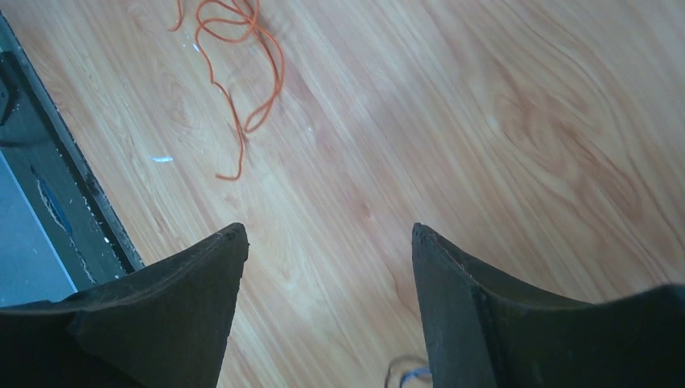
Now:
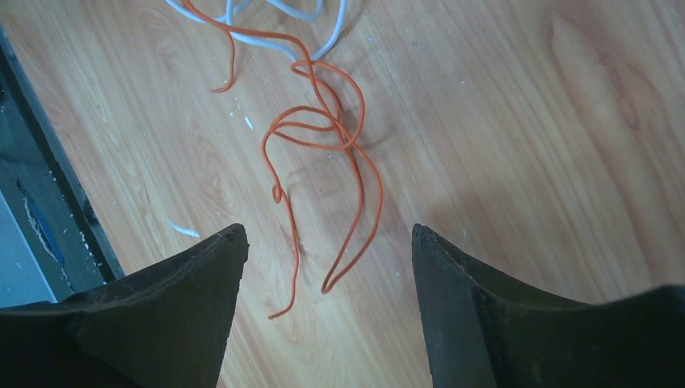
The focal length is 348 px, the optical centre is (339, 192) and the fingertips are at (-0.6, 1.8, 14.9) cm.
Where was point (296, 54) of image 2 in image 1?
out of view
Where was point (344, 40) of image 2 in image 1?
out of view
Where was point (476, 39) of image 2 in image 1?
out of view
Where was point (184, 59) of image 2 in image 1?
[148, 14]
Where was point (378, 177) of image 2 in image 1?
[283, 54]
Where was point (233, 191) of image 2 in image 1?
[192, 108]
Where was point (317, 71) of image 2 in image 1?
out of view
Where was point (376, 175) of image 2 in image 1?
[279, 51]
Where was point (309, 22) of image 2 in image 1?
out of view
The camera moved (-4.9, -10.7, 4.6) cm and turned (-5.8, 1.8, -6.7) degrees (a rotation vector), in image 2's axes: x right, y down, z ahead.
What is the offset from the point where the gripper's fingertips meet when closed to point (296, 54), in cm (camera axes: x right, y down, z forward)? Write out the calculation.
Same point in image 1: out of view, so can't triangulate
Estimated depth ≈ 17.0 cm
Right of the camera = (x - centre x) * depth / focal length = (296 - 339) * 17.0 / 348 = -2.1 cm
Down from the camera = (y - centre y) * depth / focal length = (54 - 192) * 17.0 / 348 = -6.7 cm
Offset = (right, down, depth) - fingertips = (-2.1, -6.7, 17.0) - (-0.6, 1.8, 14.9) = (-1.5, -8.5, 2.1) cm
Would closing now pinch that exact spot? no
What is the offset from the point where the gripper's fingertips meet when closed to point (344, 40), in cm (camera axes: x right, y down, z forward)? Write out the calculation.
Same point in image 1: out of view, so can't triangulate
Estimated depth ≈ 15.7 cm
Right of the camera = (x - centre x) * depth / focal length = (344 - 339) * 15.7 / 348 = 0.2 cm
Down from the camera = (y - centre y) * depth / focal length = (40 - 192) * 15.7 / 348 = -6.9 cm
Offset = (right, down, depth) - fingertips = (0.2, -6.9, 15.7) - (-0.6, 1.8, 14.9) = (0.8, -8.7, 0.8) cm
Would closing now pinch that exact spot? no
